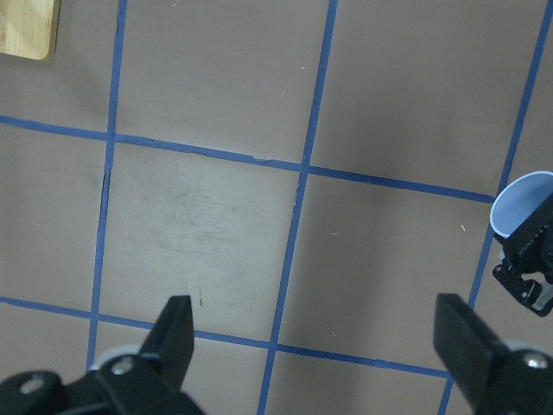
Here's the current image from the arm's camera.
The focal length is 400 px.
Which of pixel (445,73) and pixel (494,379) is at the front, depth-wise?
Answer:
pixel (494,379)
Distance of pixel (288,24) from the lens? Measure in inches.
Answer:
roughly 18.1 in
Find the depth of pixel (324,98). Measure in inches.
Answer:
roughly 18.6 in
How far into the scene is pixel (303,276), counting from the camera? Measure in inches.
Answer:
roughly 20.1 in
What depth does the camera see pixel (181,266) at? Measure in inches.
Answer:
roughly 20.2 in
